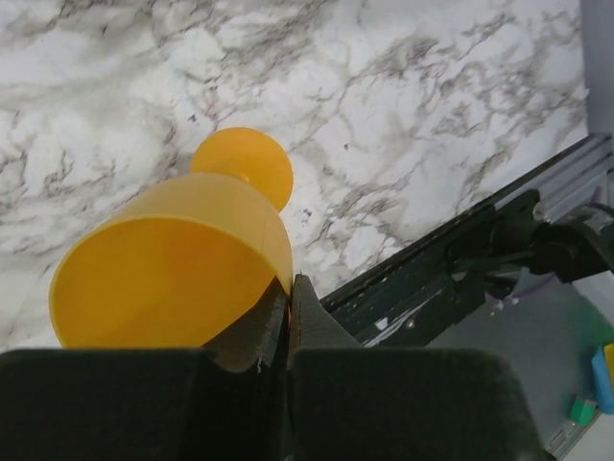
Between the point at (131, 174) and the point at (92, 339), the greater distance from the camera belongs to the point at (131, 174).
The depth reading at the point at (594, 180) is 63.3 centimetres.
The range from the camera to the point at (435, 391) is 3.1 centimetres.
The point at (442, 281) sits 48.6 centimetres from the camera.
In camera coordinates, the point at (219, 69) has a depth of 31.2 centimetres.
